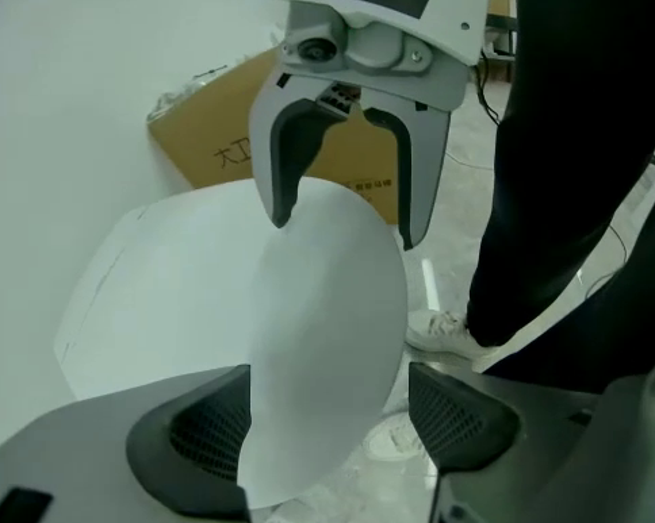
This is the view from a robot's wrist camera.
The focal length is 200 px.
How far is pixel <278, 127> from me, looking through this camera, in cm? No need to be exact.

11 cm

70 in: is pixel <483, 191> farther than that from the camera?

no

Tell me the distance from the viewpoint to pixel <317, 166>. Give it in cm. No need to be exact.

62 cm

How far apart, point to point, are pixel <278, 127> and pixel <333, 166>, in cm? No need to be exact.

55 cm

